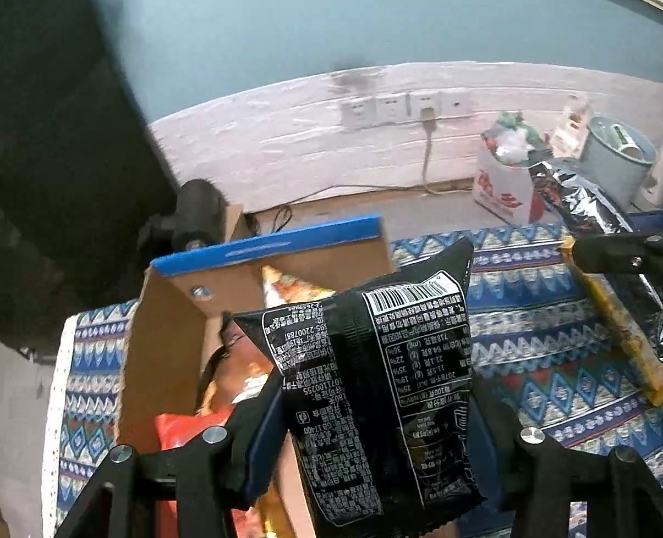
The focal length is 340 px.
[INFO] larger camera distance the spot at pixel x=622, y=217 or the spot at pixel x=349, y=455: The spot at pixel x=622, y=217.
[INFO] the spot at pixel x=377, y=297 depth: 10.5 cm.
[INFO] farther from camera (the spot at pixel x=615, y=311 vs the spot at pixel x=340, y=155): The spot at pixel x=340, y=155.
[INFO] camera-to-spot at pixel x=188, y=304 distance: 34.5 cm.
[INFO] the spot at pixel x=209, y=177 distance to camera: 89.2 cm.
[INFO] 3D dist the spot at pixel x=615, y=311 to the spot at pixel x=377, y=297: 32.5 cm.
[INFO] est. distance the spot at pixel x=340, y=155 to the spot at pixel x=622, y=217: 80.2 cm.
